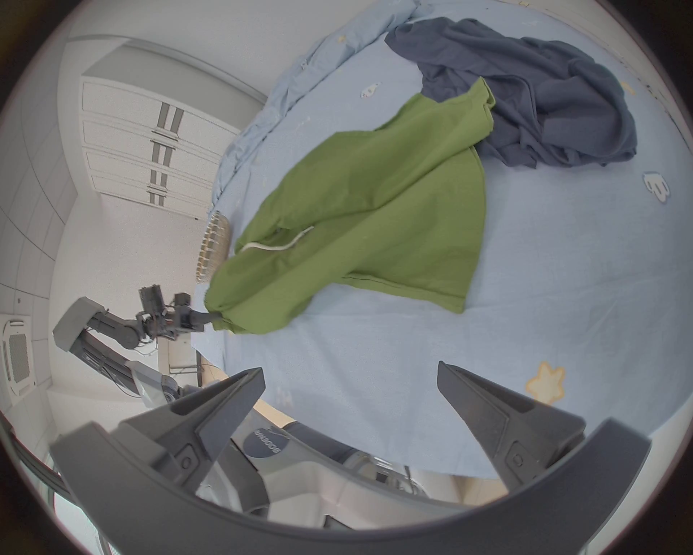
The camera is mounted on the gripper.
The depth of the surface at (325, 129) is 33.2cm.
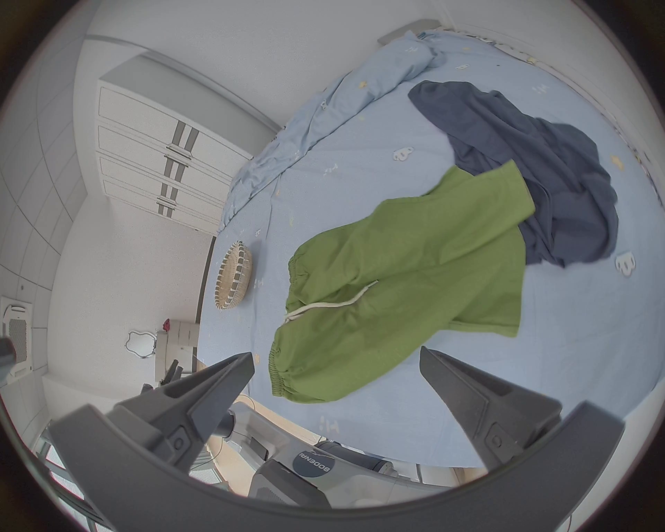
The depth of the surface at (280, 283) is 49.8cm.
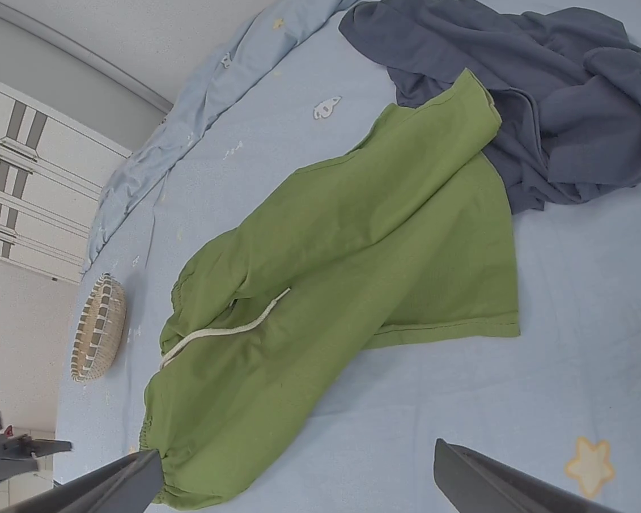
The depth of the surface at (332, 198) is 25.9cm.
